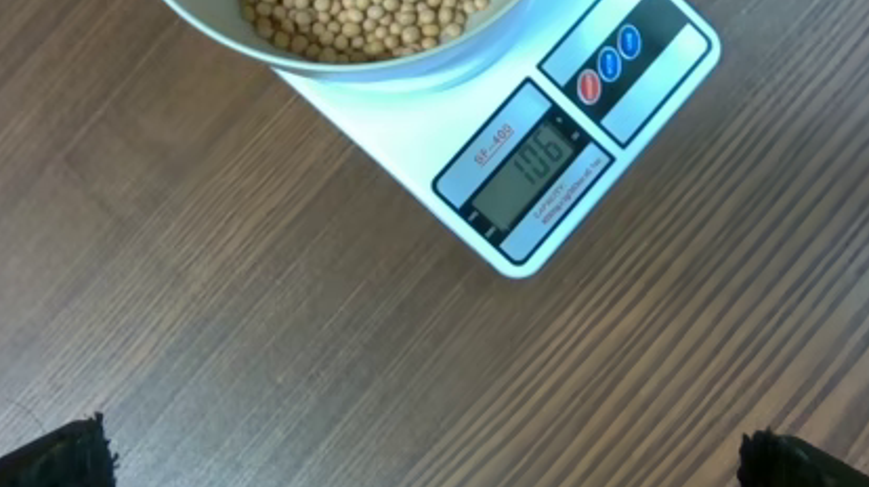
Q: Distance between end-effector fingertips and the scale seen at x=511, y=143 in centimeters?
A: 22.3
